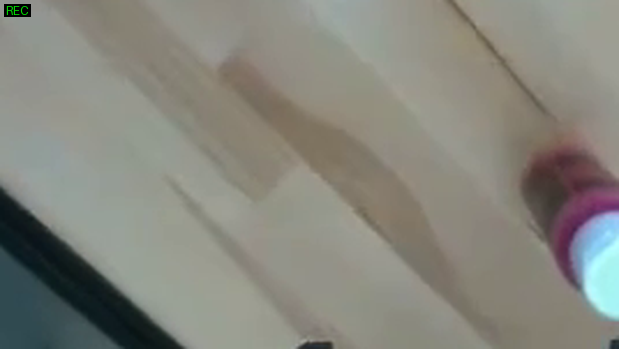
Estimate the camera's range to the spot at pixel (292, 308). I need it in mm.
321 millimeters
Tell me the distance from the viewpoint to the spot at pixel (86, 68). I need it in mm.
308 millimeters
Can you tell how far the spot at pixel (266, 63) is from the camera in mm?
297 millimeters
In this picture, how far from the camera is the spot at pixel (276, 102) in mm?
301 millimeters
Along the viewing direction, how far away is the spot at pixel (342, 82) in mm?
295 millimeters
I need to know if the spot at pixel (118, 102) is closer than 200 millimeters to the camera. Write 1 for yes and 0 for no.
0
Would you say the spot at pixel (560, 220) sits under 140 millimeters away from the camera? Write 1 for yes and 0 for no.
0
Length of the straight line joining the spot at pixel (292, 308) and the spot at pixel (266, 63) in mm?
102 millimeters
